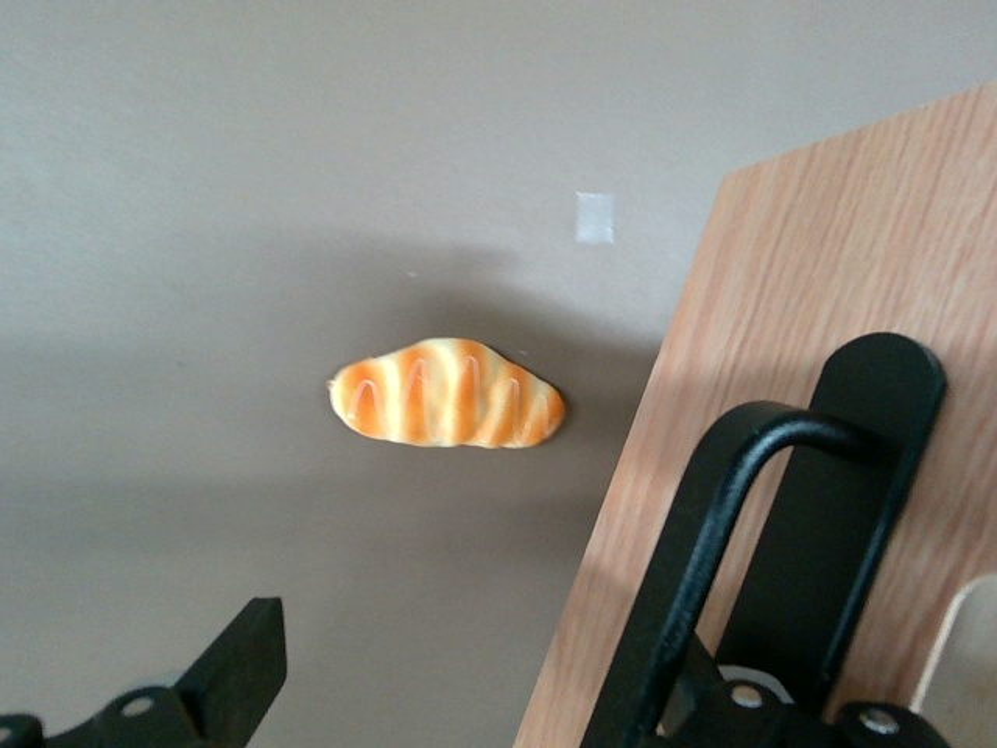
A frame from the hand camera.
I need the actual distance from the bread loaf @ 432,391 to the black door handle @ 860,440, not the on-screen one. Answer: Around 23.2 cm
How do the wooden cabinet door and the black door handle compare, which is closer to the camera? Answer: The black door handle
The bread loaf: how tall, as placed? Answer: Around 3.8 cm
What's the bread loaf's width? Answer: Around 6.1 cm
